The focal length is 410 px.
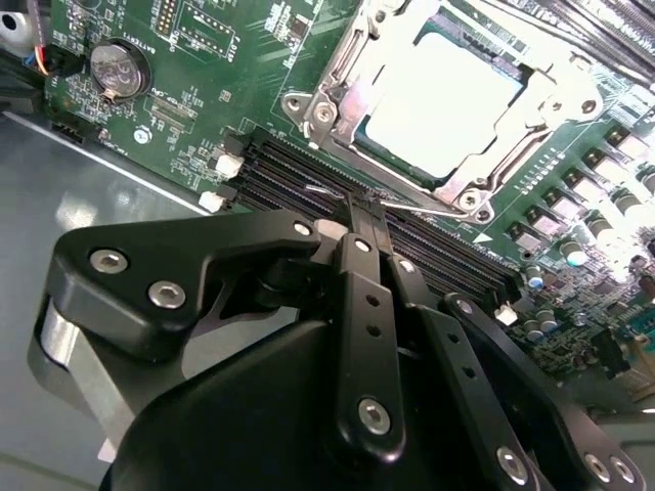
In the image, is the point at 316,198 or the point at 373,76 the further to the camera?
the point at 316,198

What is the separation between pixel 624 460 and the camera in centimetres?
8.4

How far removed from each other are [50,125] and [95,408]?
157 mm

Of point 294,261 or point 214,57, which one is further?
point 214,57

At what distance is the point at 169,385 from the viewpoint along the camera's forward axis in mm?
68

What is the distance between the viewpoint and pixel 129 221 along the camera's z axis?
17.0 cm

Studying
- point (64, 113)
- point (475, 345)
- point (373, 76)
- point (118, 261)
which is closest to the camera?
point (118, 261)

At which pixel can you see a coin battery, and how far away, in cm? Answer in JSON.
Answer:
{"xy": [121, 65], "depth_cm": 15.5}

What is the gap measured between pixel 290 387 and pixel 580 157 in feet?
0.491

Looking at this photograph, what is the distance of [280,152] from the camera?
0.559 feet

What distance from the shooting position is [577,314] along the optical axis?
20.5 centimetres

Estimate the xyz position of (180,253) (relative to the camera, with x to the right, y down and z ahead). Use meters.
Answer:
(-0.030, 0.002, 0.083)

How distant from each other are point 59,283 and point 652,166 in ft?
0.649

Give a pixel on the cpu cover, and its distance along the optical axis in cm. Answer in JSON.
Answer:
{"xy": [344, 77], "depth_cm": 14.6}

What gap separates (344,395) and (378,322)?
24 millimetres

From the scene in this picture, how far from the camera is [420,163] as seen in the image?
160 mm

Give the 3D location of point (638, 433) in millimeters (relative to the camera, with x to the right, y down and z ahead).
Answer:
(134, 82, 172)

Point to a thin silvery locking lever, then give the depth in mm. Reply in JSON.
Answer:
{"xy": [434, 212], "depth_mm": 179}

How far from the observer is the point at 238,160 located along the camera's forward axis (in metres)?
0.160

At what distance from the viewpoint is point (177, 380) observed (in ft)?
0.229
